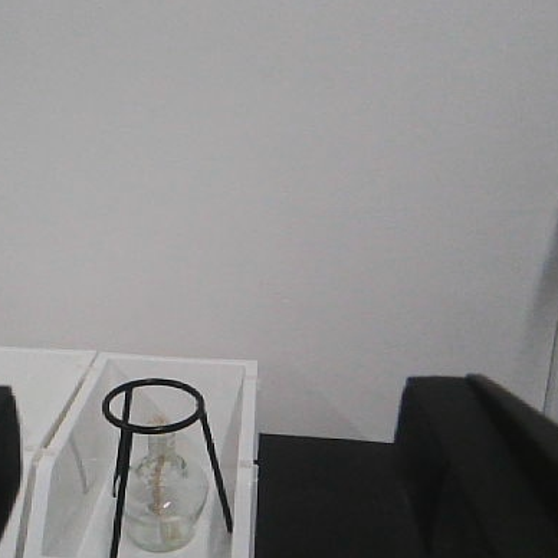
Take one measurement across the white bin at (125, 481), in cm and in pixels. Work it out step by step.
True size: about 15.3 cm
Edges: (37, 477), (255, 489)
Apparent size = sqrt((255 - 37)^2 + (489 - 477)^2) = 218 px
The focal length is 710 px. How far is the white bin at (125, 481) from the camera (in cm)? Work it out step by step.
Depth = focal length * true size / apparent size = 710 * 15.3 / 218 = 49.8 cm
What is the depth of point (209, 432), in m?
0.572
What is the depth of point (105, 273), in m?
0.737
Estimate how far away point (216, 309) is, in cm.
73.4
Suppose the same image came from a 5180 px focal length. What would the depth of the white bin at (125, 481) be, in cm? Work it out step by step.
Depth = focal length * true size / apparent size = 5180 * 15.3 / 218 = 363.6 cm
